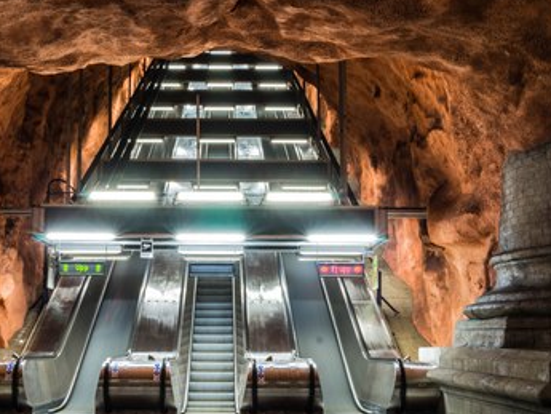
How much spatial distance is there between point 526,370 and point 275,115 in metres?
15.0

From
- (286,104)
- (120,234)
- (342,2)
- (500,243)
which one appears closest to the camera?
(342,2)

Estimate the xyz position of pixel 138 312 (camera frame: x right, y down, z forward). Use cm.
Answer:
(-244, 187, 1178)

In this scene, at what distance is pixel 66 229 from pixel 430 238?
5987 mm

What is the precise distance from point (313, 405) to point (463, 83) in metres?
4.50

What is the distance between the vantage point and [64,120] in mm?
13840

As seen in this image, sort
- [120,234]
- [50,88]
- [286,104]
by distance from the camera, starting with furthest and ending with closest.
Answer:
[286,104]
[50,88]
[120,234]

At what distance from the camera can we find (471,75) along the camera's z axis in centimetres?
723

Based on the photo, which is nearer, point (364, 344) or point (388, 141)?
point (364, 344)

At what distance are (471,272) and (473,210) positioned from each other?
141 centimetres

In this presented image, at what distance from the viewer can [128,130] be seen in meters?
17.9

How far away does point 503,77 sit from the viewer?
705 centimetres

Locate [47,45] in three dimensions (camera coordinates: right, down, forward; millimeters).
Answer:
(-2279, -1611, 6537)

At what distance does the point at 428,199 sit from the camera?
11.5 metres

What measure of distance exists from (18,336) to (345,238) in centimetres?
627

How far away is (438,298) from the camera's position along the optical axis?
12.8 metres

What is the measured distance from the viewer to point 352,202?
13.0 metres

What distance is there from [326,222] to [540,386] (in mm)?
4723

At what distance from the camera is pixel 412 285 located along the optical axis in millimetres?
14160

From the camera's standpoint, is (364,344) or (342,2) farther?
(364,344)

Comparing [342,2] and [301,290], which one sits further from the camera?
[301,290]

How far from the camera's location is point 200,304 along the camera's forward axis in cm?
1326

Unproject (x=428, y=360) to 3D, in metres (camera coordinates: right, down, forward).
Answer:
(2.27, 2.28, 10.23)
